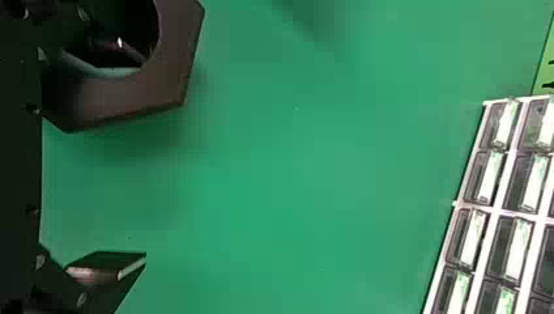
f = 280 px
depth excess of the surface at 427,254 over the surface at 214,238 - 0.162 m
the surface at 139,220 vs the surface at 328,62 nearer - the surface at 139,220
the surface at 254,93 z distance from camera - 0.210 m
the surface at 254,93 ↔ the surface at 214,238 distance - 0.109 m
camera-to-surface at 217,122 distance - 0.196 m
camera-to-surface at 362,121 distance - 0.276 m
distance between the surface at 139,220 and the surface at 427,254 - 0.347 m
